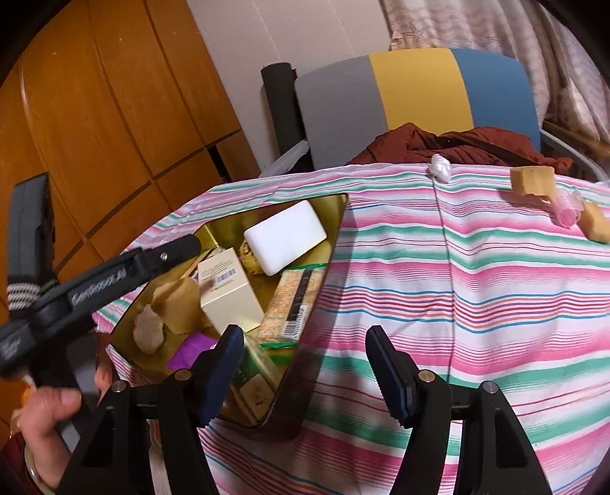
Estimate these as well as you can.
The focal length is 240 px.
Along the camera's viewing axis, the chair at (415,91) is 66.0 cm out.
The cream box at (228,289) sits 20.5 cm from the camera.
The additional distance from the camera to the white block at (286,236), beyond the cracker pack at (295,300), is 4.9 cm.
